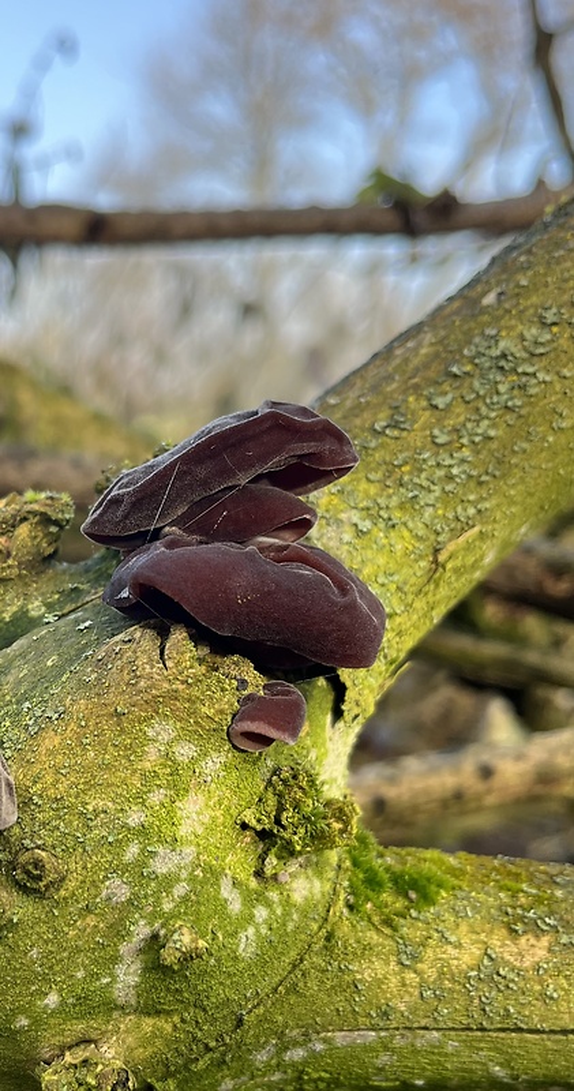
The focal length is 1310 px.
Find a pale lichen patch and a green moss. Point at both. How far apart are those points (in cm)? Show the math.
Pale lichen patch: pixel (131, 964), depth ≈ 31.5 cm
Green moss: pixel (297, 817), depth ≈ 32.5 cm
Difference in the image plane ≈ 5.2 cm
Depth difference = 32.5 - 31.5 = 1.0 cm
Total distance = √(difference in the image plane² + depth difference²) = √(5.2² + 1.0²) = 5.3 cm
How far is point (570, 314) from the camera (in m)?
0.380
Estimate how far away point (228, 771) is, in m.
0.322
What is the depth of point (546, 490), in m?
0.393
